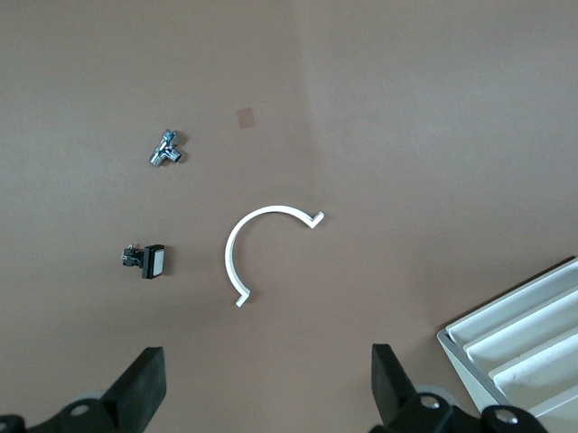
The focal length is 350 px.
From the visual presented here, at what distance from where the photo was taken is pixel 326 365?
585 mm

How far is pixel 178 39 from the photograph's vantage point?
1.746 ft

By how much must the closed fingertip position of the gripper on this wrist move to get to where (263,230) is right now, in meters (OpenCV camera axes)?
(-0.035, -0.046, 0.398)

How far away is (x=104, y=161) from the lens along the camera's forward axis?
0.55 metres

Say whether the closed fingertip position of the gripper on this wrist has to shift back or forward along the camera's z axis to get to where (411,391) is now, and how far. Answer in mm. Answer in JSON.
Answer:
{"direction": "back", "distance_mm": 50}

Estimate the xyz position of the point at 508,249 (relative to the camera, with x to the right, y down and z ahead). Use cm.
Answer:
(35.2, 4.7, 56.2)

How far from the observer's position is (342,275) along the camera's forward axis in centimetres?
56.9

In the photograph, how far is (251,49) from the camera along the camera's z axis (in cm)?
53.3

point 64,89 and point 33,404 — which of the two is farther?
point 33,404

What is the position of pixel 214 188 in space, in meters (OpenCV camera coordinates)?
(-0.123, -0.051, 0.556)

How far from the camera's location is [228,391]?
591 millimetres

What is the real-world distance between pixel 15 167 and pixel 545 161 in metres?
0.84

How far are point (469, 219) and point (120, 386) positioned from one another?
56.0 cm

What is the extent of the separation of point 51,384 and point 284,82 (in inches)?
25.03

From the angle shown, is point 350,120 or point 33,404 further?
point 33,404

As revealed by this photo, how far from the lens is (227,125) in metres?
0.55

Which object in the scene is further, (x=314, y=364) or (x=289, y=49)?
(x=314, y=364)

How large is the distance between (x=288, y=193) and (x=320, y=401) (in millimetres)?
358

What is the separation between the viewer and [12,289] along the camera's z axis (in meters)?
0.57

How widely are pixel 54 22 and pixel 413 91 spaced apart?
559mm

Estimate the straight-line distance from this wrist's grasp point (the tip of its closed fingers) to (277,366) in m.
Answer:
0.46

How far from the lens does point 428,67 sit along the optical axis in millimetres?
534

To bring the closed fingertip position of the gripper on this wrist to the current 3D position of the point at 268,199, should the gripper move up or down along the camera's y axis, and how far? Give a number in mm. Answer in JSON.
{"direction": "up", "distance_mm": 95}

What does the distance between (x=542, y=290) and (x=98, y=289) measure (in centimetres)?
71.5

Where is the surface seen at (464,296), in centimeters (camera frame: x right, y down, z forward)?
(28.4, 12.5, 57.1)
